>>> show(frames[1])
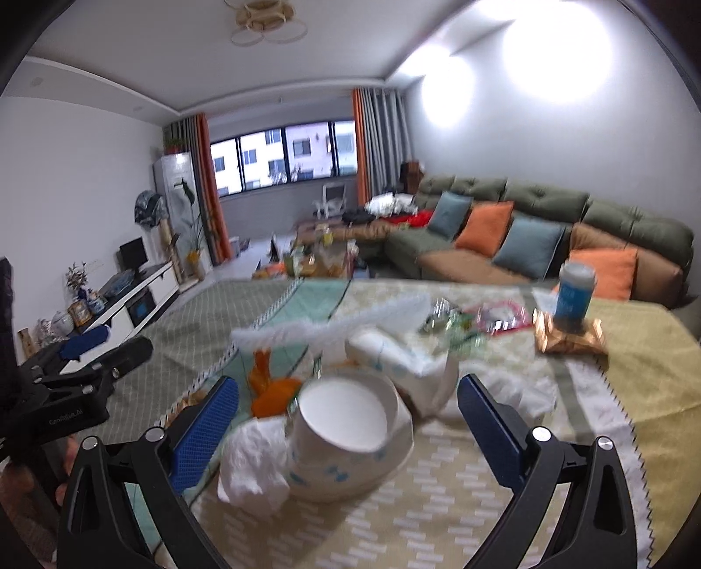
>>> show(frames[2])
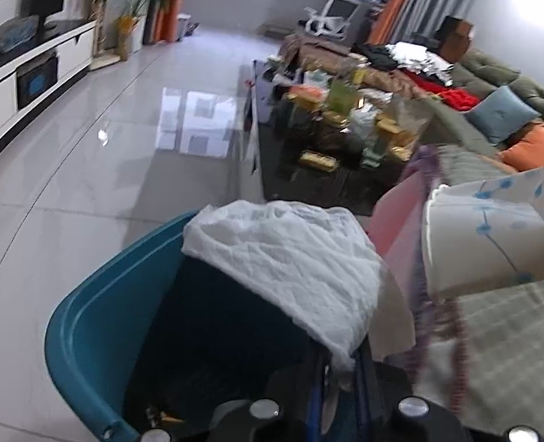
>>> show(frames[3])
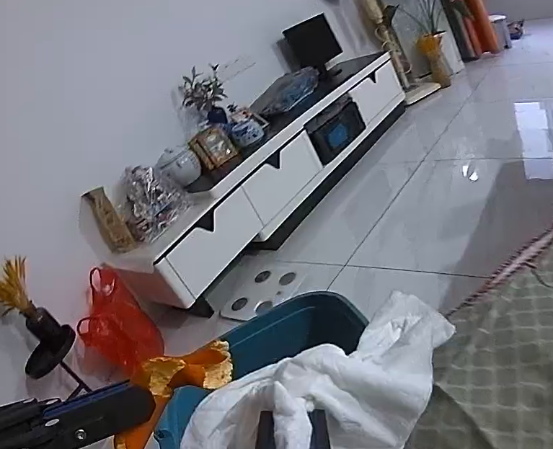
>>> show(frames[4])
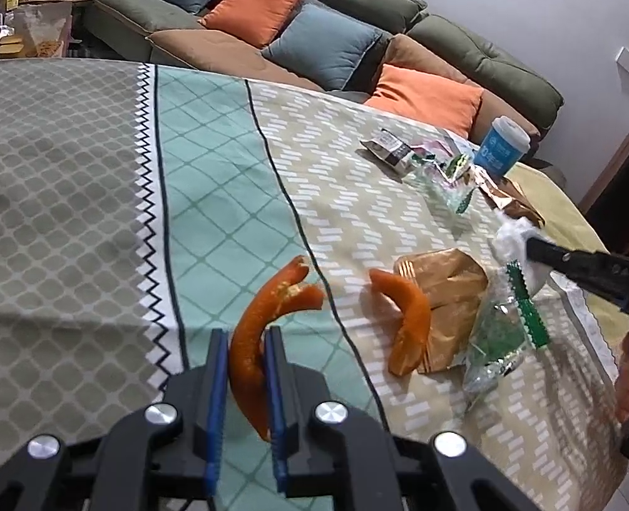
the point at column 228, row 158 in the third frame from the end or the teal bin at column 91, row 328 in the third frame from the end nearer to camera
the teal bin at column 91, row 328 in the third frame from the end

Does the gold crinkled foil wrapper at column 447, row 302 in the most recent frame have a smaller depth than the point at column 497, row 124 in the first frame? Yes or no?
yes

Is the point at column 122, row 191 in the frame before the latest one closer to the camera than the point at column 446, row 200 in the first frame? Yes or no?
yes

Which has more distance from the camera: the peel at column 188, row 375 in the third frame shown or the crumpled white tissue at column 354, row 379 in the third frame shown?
the peel

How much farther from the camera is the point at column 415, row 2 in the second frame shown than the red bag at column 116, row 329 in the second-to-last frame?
134.5 cm

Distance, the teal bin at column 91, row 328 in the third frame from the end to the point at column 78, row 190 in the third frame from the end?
126.5 cm

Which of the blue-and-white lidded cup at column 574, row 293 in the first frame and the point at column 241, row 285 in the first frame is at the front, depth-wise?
the blue-and-white lidded cup at column 574, row 293 in the first frame

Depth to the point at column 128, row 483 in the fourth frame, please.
5.3 cm

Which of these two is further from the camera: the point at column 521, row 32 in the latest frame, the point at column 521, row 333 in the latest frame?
the point at column 521, row 32 in the latest frame

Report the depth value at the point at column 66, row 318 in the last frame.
12.1 cm

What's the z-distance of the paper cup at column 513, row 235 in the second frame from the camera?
9.2 cm

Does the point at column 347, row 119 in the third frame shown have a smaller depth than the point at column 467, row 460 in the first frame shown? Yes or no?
no

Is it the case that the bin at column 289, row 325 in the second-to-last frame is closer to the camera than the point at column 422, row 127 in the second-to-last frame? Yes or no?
yes

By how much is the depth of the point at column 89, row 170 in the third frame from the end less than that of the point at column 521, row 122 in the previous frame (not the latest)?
57.3 cm

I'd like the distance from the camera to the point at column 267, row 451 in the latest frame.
13.4 cm

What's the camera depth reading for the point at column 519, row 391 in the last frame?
22.2 cm

